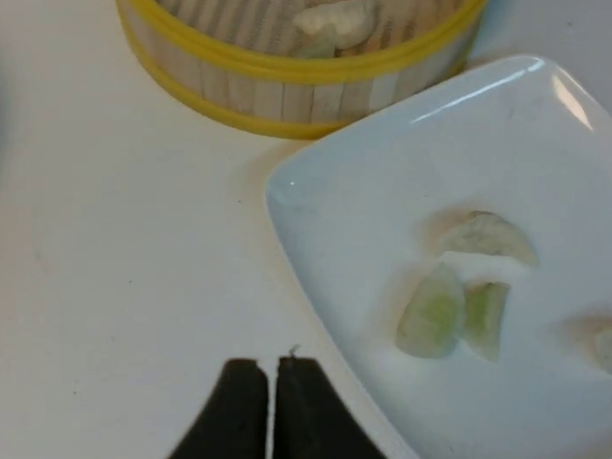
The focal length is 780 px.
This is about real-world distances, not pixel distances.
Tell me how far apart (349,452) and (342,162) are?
1.358 feet

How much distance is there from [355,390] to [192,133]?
194mm

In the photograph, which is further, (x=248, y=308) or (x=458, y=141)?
(x=458, y=141)

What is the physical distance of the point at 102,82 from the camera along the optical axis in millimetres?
516

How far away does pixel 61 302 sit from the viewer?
44.1 cm

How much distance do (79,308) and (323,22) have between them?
9.20 inches

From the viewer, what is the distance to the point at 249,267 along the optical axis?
18.20 inches

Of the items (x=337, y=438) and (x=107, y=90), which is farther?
(x=107, y=90)

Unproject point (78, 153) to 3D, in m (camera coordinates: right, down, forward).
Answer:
(-0.144, -0.048, 0.489)

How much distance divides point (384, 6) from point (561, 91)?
5.10 inches

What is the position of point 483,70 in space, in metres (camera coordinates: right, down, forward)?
(0.116, -0.104, 0.522)

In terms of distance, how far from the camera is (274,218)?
47.0 cm

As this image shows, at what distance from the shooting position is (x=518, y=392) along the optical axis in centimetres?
44.4

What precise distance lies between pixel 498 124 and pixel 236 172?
0.579ft

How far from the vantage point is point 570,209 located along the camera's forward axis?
50.1cm

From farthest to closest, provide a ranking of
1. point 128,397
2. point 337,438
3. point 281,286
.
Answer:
point 281,286 → point 128,397 → point 337,438

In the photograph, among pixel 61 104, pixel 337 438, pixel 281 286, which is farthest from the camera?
pixel 61 104

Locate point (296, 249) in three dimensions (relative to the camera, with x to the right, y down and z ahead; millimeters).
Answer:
(-6, 12, 468)

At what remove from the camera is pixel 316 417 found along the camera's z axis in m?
0.095

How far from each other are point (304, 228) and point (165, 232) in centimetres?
8.4

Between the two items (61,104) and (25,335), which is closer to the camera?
(25,335)

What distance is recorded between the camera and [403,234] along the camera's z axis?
0.480m

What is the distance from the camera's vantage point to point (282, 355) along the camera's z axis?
0.439 meters
